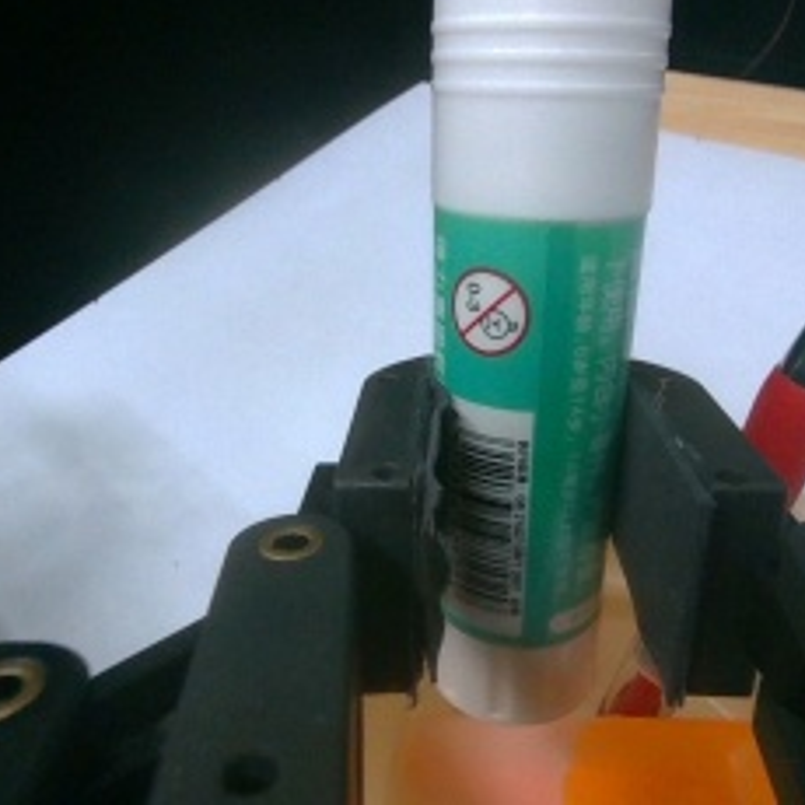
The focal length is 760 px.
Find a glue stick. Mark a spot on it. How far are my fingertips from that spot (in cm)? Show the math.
Where the fingertips would meet: pixel (510, 428), depth ≈ 11.2 cm
Glue stick: pixel (551, 29), depth ≈ 7.3 cm
Ahead = object depth − fingertip depth = 7.3 − 11.2 = -3.9 cm
Right of the fingertips ≈ 0.1 cm
Down from the fingertips ≈ -4.1 cm
Total distance = √(ahead² + right² + down²) = √((-3.9)² + 0.1² + (-4.1)²) = 5.7 cm
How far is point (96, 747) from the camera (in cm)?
6.0
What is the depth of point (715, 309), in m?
0.292
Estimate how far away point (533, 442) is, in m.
0.090
